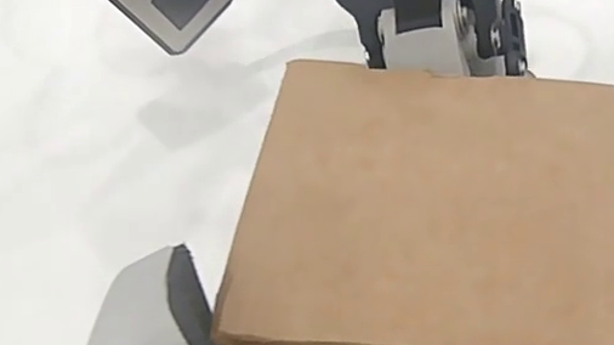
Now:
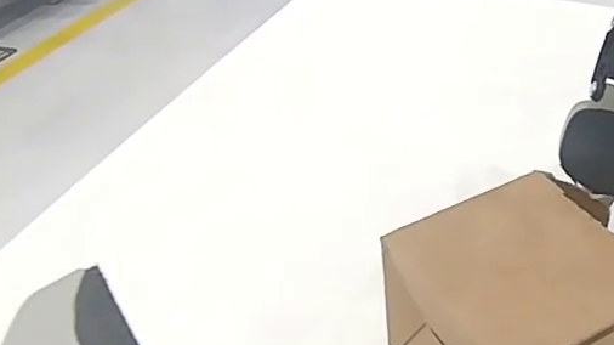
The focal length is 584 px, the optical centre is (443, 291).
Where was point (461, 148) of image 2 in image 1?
hidden
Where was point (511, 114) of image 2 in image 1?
out of view
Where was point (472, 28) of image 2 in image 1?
out of view
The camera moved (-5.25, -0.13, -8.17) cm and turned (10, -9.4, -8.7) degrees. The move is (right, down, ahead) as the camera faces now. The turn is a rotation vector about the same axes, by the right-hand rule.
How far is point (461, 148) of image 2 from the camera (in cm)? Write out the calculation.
Same point in image 1: hidden, so can't triangulate
Estimated depth: about 40.4 cm
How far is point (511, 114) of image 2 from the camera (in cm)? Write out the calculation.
Same point in image 1: out of view, so can't triangulate
Estimated depth: about 43.6 cm
